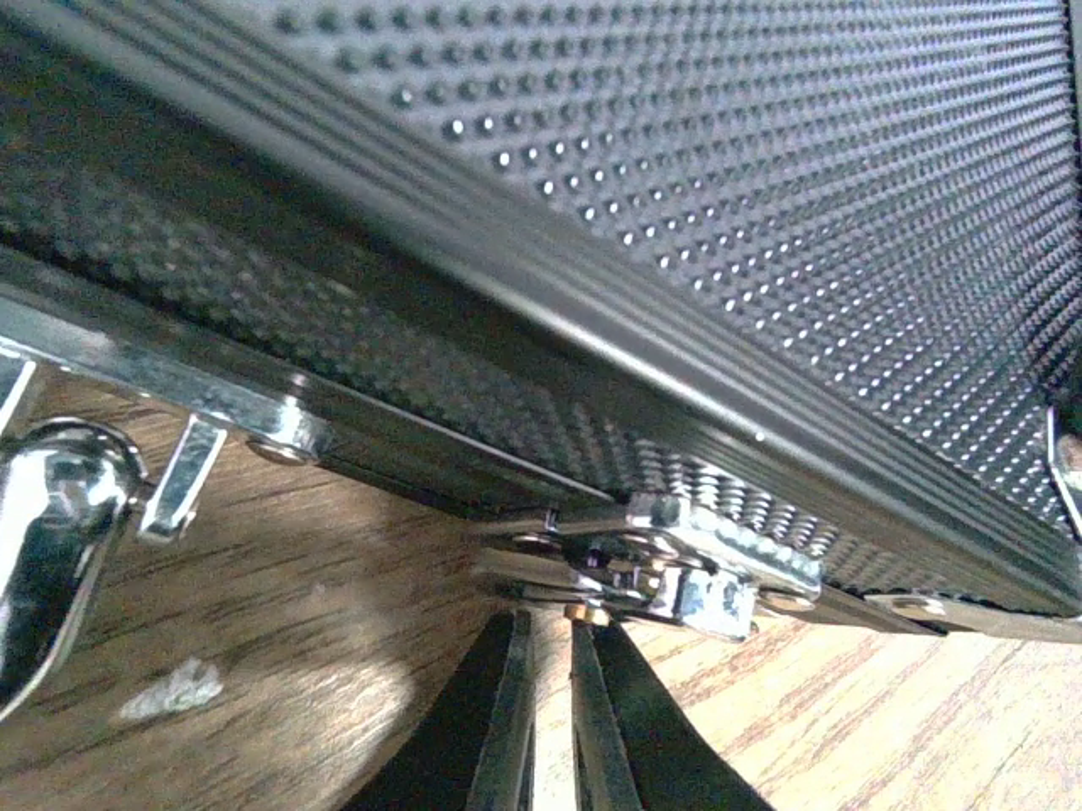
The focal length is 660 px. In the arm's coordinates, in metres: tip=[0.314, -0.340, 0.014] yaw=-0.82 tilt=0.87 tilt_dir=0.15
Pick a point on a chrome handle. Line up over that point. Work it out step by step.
Chrome handle: at (51, 507)
Spot straight below the gripper: (530, 649)
Gap right in the image ≈ -0.061 m
Gap up in the image ≈ 0.017 m
Image right, in the arm's axes = (cos(yaw), sin(yaw)) = (cos(-0.82), sin(-0.82)) = (0.682, -0.731)
Image up, in the arm's axes = (-sin(yaw), cos(yaw)) = (0.731, 0.682)
Move = gap right × image right + gap up × image up = -0.061 × (0.682, -0.731) + 0.017 × (0.731, 0.682) = (-0.029, 0.056) m
New position = tip + move = (0.314, -0.340) + (-0.029, 0.056) = (0.285, -0.284) m
Length of the move = √((-0.029)² + 0.056²) = 0.063 m
Lined up before the move (within 0.02 m)? 0.063 ≥ 0.02, so no
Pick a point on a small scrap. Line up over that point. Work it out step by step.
Small scrap: at (169, 690)
Spot straight below the gripper: (530, 649)
Gap right in the image ≈ -0.048 m
Gap up in the image ≈ -0.002 m
Image right, in the arm's axes = (cos(yaw), sin(yaw)) = (cos(-0.82), sin(-0.82)) = (0.682, -0.731)
Image up, in the arm's axes = (-sin(yaw), cos(yaw)) = (0.731, 0.682)
Move = gap right × image right + gap up × image up = -0.048 × (0.682, -0.731) + (-0.002) × (0.731, 0.682) = (-0.034, 0.034) m
New position = tip + move = (0.314, -0.340) + (-0.034, 0.034) = (0.280, -0.306) m
Length of the move = √((-0.034)² + 0.034²) = 0.048 m
Lined up before the move (within 0.02 m)? 0.048 ≥ 0.02, so no
